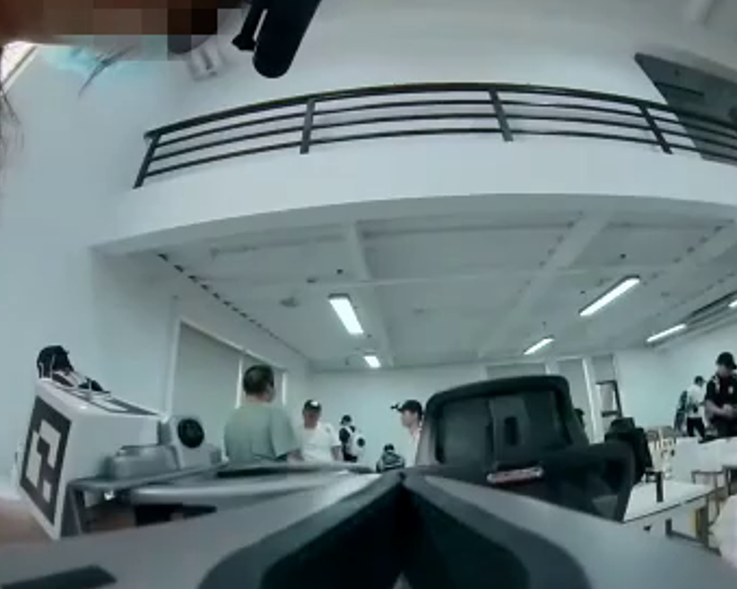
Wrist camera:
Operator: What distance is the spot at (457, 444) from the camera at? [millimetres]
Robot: ~542 mm
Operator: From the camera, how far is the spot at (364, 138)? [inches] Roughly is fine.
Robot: ~92 in
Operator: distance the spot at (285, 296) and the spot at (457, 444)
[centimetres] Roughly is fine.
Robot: ~326 cm
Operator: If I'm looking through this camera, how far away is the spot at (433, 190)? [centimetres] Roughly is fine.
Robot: ~187 cm
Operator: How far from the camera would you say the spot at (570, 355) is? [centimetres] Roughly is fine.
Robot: ~417 cm
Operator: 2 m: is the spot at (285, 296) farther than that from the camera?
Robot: yep
